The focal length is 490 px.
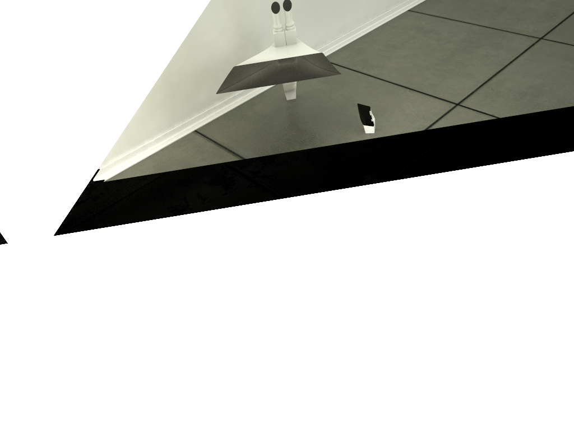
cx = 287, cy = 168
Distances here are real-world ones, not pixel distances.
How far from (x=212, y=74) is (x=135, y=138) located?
0.33 meters

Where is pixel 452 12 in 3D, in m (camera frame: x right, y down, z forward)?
(0.72, -0.68, 2.17)

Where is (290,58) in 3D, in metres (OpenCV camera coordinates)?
(0.01, -0.36, 1.60)

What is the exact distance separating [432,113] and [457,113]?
74mm

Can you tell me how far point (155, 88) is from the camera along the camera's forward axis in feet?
4.99

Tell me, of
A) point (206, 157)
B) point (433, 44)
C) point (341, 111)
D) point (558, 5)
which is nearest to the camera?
point (206, 157)

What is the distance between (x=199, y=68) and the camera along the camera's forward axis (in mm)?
1606

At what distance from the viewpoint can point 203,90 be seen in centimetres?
165

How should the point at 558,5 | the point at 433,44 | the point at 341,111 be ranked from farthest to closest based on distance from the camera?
the point at 558,5 → the point at 433,44 → the point at 341,111

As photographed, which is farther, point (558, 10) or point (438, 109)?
point (558, 10)

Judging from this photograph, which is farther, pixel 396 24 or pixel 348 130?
pixel 396 24

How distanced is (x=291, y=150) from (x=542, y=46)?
107 cm

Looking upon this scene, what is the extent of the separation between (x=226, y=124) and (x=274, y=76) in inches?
9.5

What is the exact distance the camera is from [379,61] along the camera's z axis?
74.3 inches

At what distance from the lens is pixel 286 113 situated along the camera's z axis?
1.67 metres

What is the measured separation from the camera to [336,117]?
1610mm

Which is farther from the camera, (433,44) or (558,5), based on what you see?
(558,5)

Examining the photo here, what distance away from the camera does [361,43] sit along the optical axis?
6.66 ft

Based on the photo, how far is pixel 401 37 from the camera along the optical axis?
203cm

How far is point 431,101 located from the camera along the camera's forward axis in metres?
1.62

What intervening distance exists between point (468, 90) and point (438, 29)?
1.68 ft

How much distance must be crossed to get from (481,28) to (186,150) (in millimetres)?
1297

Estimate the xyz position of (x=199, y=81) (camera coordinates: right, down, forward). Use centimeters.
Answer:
(-29, -29, 163)
